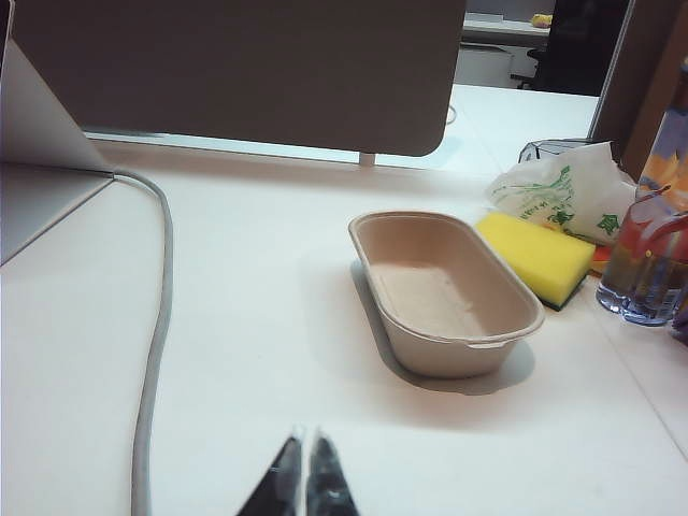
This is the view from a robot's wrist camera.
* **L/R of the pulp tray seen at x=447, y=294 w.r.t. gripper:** right
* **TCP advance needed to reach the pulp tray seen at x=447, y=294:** 27.4 centimetres
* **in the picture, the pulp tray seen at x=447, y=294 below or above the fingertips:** above
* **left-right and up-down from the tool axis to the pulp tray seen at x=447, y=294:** 9.2 centimetres to the right, then 11.0 centimetres down
